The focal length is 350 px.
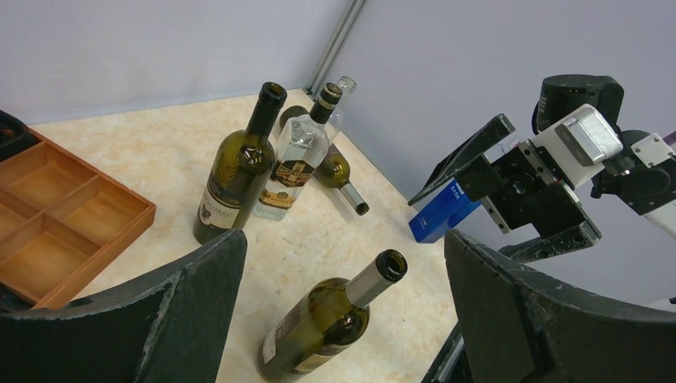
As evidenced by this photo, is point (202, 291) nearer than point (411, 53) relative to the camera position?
Yes

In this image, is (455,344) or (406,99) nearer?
(455,344)

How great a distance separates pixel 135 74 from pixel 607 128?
2.283 feet

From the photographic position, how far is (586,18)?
2.061ft

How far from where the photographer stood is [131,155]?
0.58 m

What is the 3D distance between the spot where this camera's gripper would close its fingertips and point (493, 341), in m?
0.07

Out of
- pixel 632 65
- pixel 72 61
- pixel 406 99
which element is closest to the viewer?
pixel 72 61

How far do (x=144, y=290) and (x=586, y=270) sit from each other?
91.3 centimetres

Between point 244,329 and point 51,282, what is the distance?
244mm

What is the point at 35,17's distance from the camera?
0.45 metres

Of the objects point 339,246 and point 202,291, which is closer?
point 202,291

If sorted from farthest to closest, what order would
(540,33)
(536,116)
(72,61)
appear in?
(540,33)
(72,61)
(536,116)

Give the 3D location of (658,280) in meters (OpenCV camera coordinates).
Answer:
(0.634, 0.179, 0.687)

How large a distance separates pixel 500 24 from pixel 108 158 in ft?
2.58

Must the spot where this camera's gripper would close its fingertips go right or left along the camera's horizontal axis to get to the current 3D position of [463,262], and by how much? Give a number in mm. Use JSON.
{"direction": "right", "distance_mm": 43}

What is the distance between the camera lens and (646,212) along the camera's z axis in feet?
1.18

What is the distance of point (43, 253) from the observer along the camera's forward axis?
430 millimetres

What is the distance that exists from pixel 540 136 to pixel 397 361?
44.0 centimetres

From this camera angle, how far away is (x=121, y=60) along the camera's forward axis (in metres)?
0.58

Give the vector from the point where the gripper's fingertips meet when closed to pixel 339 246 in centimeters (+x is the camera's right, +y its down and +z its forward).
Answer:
(-0.9, 9.0, 53.2)

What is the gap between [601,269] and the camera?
74.2cm

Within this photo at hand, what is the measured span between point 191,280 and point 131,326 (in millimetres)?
27

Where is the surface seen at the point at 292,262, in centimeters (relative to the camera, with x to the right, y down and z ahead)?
(-8.9, 12.4, 60.8)

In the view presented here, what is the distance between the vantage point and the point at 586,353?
2.43 inches

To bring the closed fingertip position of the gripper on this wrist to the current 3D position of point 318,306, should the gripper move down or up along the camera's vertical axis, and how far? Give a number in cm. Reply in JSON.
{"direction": "down", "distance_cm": 9.9}

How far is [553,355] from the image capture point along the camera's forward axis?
0.07 meters

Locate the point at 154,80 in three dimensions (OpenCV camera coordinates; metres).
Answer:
(-0.362, -0.211, 0.653)
